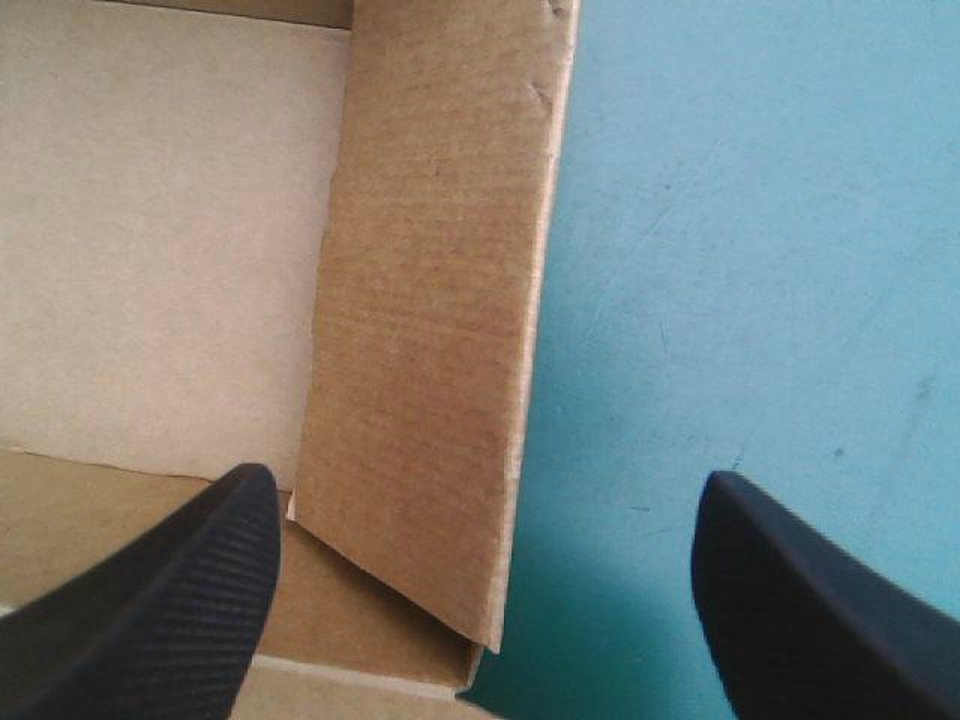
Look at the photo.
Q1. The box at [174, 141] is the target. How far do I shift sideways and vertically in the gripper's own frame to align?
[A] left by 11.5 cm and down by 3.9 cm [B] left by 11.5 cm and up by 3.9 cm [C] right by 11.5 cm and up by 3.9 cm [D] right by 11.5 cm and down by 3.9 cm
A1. B

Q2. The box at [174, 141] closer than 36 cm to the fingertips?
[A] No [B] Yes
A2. B

